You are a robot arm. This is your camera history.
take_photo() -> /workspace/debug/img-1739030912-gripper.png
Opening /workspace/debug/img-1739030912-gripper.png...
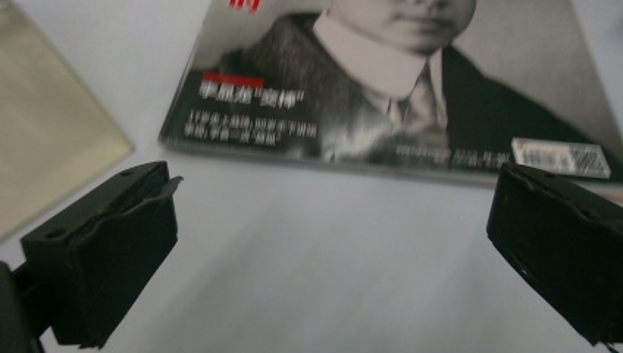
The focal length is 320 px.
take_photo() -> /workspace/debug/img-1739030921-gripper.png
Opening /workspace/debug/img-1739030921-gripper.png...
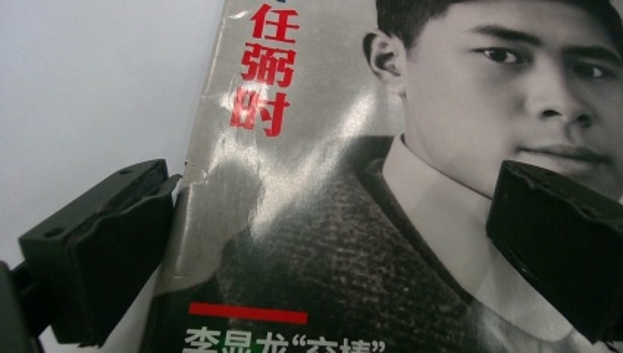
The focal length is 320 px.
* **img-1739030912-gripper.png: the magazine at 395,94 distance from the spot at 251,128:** 7.4 cm
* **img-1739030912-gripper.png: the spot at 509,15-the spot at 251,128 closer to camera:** the spot at 251,128
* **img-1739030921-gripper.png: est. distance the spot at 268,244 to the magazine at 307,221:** 1.2 cm
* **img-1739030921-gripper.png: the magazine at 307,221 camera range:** 8.6 cm
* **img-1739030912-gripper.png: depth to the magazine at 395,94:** 16.1 cm
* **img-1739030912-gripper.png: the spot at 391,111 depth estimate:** 15.6 cm
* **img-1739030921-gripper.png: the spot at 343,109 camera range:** 9.9 cm
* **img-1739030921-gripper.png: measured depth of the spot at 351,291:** 8.1 cm
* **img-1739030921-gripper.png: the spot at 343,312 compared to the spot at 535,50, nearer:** the spot at 343,312
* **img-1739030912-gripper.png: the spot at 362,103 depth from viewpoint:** 15.6 cm
